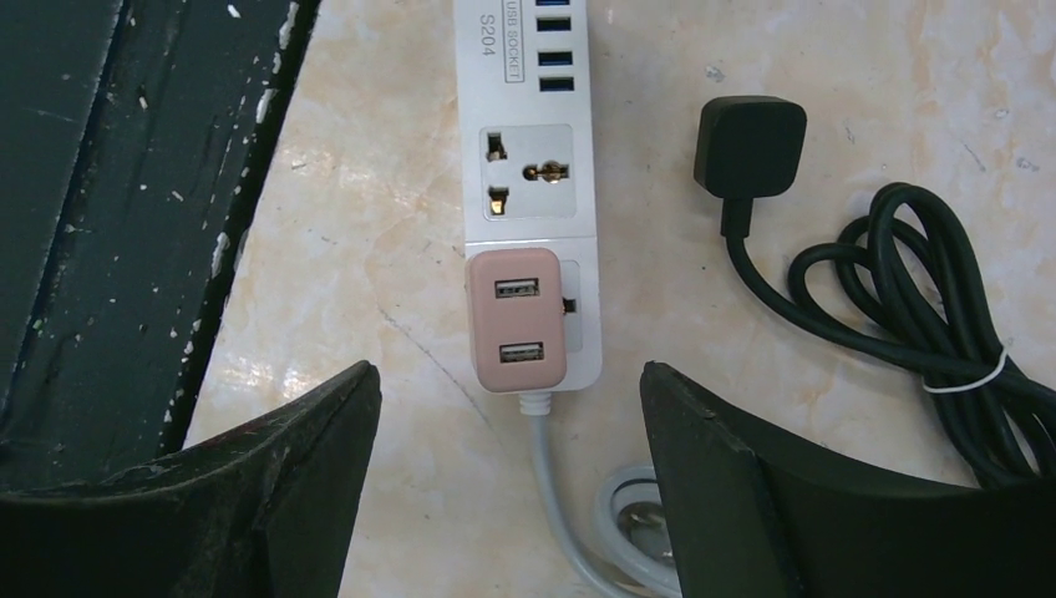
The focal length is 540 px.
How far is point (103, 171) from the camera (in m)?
0.215
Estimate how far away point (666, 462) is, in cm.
12.7
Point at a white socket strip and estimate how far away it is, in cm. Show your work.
Pixel: (529, 206)
Edge pixels: (463, 197), (595, 191)
Span in pixels = √((595 - 463)² + (197 - 191)²) = 132 px
True span ≈ 4.8 cm
Distance from the camera = focal length · true span / span in pixels = 540 · 4.8 / 132 = 19.6 cm
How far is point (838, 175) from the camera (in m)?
0.231
